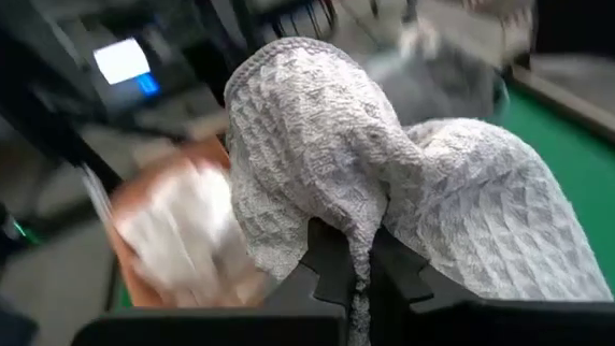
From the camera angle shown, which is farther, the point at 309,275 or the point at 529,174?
the point at 529,174

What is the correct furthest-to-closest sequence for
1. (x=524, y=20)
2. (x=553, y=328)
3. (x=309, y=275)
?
(x=524, y=20) > (x=309, y=275) > (x=553, y=328)

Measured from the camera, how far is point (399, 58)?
516 millimetres

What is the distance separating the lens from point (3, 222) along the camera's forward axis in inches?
27.44

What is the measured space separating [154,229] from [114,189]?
0.313 metres

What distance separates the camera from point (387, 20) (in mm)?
2870

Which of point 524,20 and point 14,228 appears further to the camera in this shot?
point 524,20

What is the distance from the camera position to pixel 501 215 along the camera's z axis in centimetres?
10.2

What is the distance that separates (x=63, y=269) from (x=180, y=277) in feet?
6.919

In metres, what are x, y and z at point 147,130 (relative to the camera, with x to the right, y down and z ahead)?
(-0.293, -0.078, 0.649)

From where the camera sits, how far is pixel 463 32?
240.4 cm

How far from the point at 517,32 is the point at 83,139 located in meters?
2.494

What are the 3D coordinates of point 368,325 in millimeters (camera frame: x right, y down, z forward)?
(15, 37, 85)

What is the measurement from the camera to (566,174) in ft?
1.422

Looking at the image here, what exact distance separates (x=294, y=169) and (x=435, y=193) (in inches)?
1.64

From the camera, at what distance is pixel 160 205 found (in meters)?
0.451

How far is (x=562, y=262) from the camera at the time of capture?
0.100 meters

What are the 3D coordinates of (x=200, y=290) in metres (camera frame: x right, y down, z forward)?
(-0.116, 0.129, 0.382)

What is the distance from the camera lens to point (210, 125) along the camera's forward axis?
81.4cm

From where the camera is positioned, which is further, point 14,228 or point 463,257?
point 14,228

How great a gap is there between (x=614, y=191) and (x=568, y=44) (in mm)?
1801

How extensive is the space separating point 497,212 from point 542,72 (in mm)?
2212

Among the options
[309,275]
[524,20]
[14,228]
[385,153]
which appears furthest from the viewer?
[524,20]
